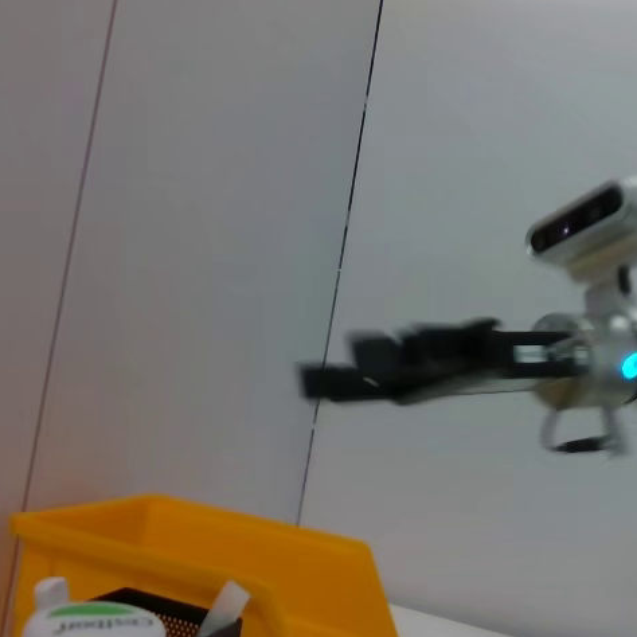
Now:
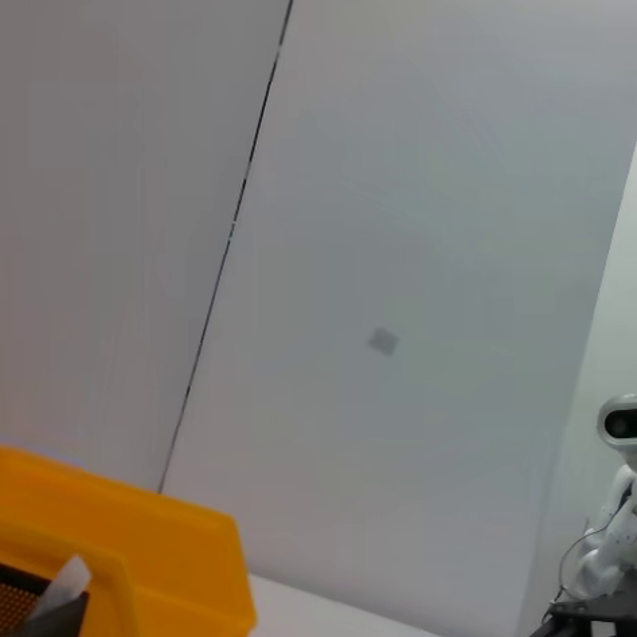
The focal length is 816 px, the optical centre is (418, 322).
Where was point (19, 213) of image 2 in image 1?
[150, 276]
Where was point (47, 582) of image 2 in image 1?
[205, 611]
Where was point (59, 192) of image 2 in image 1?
[183, 254]
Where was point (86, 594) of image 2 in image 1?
[240, 620]
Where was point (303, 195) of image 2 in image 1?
[402, 231]
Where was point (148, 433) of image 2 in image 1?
[280, 472]
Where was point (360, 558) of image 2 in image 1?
[494, 581]
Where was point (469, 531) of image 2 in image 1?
[601, 548]
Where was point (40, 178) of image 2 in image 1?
[166, 243]
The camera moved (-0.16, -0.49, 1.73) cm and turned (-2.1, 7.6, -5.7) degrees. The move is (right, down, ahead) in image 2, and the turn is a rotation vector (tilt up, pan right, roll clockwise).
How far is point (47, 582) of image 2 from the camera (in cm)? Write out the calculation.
Match in image 1: (205, 611)
Lens distortion: small
Without the rotation = (205, 611) rotated by (2.1, -7.6, 5.7) degrees = (60, 562)
Shift in y = 562 − 582 = -20 px
Pixels from centre = 562 − 322 = 240 px
Depth = (focal length × move down − pixels from centre × move ahead) / shift = (816 × (-0.49) − 240 × 1.73) / (-20) = (-399.84 − 415.2) / (-20) = -815.04 / (-20) = 40.8 cm
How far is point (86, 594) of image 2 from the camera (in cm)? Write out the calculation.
Match in image 1: (240, 620)
Lens distortion: small
Without the rotation = (240, 620) rotated by (2.1, -7.6, 5.7) degrees = (97, 573)
Shift in y = 573 − 594 = -21 px
Pixels from centre = 573 − 322 = 251 px
Depth = (focal length × move down − pixels from centre × move ahead) / shift = (816 × (-0.49) − 251 × 1.73) / (-21) = (-399.84 − 434.23) / (-21) = -834.07 / (-21) = 39.7 cm
